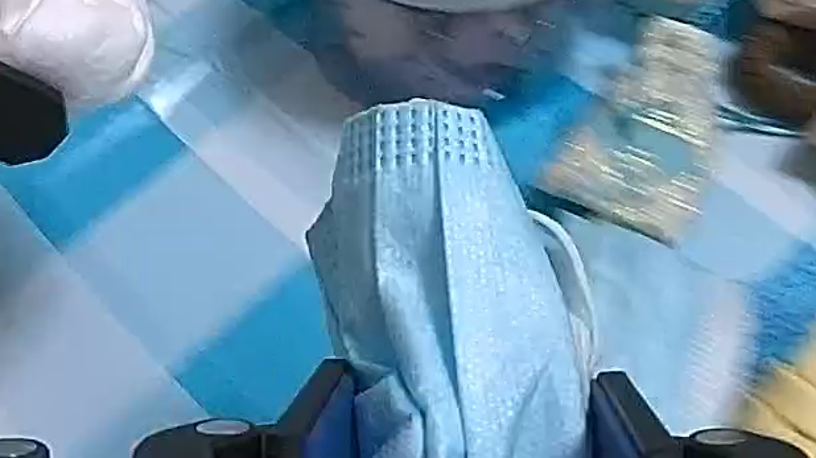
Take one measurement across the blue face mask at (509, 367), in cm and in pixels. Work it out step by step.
Real size ≈ 3.5 cm
Edge pixels: (358, 395), (595, 352)
Size in pixels = √((595 - 358)² + (395 - 352)²) = 241 px
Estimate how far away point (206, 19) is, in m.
0.35
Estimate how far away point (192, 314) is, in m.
0.28
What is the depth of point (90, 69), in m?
0.17
